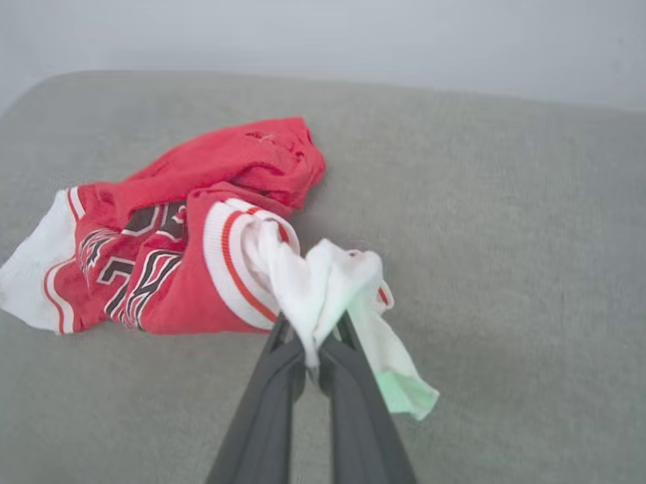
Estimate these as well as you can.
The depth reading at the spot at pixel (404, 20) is 45 cm.
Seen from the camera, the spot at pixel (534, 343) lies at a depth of 23 cm.
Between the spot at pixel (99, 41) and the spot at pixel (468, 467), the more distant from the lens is the spot at pixel (99, 41).
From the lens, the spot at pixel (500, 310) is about 25 cm away.
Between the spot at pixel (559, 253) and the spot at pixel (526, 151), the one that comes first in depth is the spot at pixel (559, 253).
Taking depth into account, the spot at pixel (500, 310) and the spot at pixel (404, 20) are 41 cm apart.
